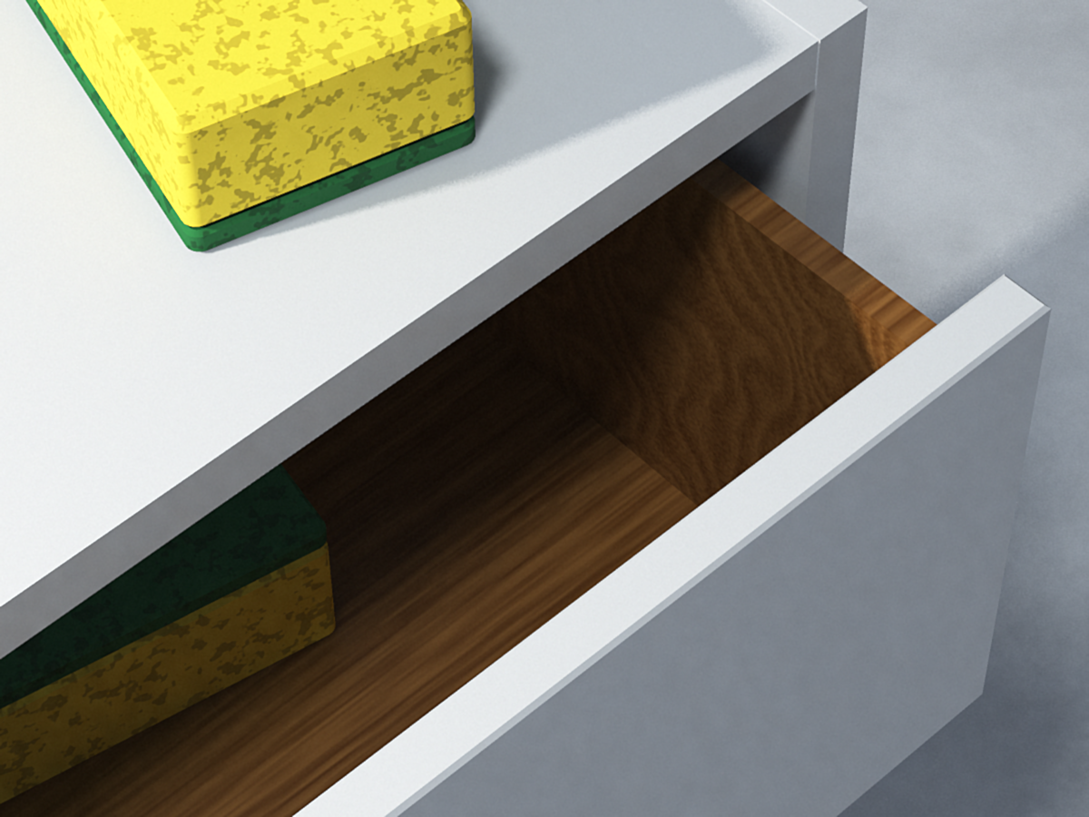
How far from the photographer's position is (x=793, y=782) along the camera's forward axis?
2.178 ft

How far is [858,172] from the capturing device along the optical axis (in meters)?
1.242

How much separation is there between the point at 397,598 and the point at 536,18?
15.4 centimetres

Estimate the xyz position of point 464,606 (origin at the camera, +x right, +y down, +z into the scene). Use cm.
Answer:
(-1.8, 4.5, 72.8)

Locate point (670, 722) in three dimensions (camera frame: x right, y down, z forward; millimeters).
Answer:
(23, 58, 600)

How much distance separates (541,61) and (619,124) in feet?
0.075

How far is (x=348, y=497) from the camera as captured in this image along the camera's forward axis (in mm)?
748

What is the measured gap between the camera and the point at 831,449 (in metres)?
0.590

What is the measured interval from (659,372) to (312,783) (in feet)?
0.394

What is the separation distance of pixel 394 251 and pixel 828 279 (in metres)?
0.098

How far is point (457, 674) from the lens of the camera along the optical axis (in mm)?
717

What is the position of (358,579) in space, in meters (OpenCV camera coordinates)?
(-0.042, 0.039, 0.733)

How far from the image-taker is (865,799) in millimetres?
1064

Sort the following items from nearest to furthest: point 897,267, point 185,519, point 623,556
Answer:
point 185,519 < point 623,556 < point 897,267

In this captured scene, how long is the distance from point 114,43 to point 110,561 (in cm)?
9.6

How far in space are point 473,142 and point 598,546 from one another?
0.149 metres

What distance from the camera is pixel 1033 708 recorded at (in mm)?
1087

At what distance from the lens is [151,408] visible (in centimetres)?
57.7

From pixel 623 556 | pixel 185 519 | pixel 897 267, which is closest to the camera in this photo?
pixel 185 519

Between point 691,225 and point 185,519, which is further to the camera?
point 691,225

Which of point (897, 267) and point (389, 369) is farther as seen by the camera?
point (897, 267)

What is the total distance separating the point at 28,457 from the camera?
0.570 m

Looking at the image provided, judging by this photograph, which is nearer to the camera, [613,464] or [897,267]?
[613,464]
